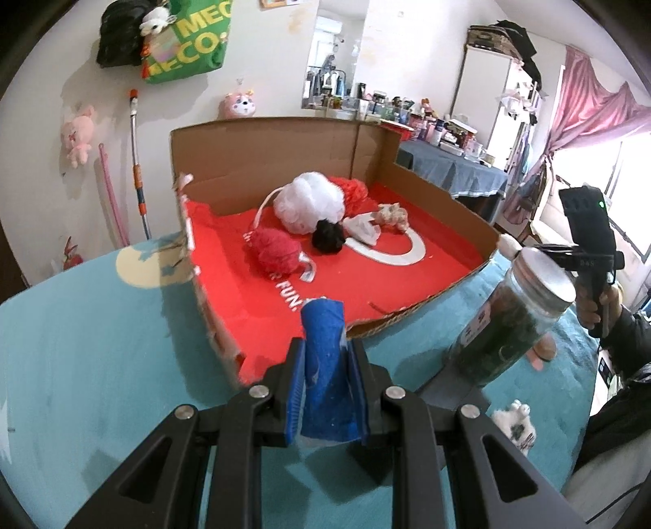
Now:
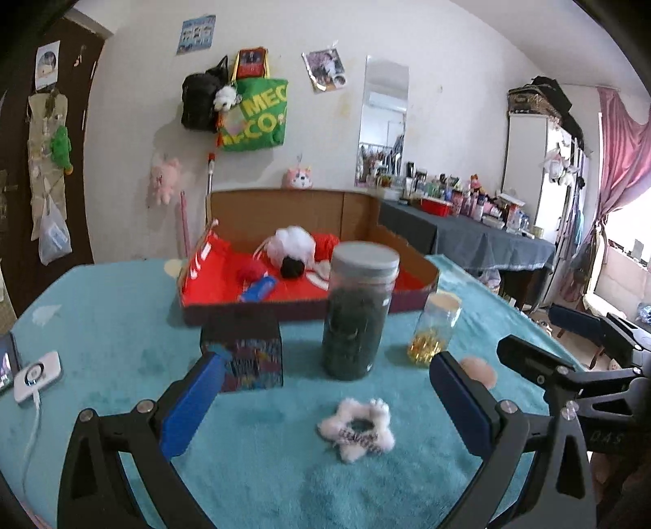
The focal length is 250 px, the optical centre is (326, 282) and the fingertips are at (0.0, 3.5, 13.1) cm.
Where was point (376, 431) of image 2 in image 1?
[528, 432]
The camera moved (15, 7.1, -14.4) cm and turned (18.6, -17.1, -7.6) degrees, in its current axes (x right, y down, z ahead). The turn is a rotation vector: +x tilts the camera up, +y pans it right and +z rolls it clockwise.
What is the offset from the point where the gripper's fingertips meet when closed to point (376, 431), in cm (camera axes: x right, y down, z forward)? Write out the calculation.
In image 1: (528, 432)
Lens distortion: too large to triangulate
Estimated depth ≈ 17.3 cm
Right of the camera ≈ 4.1 cm
Down from the camera ≈ 12.0 cm
Offset = (right, down, depth) - fingertips = (4.1, 12.0, 17.3) - (0.0, 3.5, 13.1) = (4.1, 8.5, 4.2) cm
Between the fingers? no
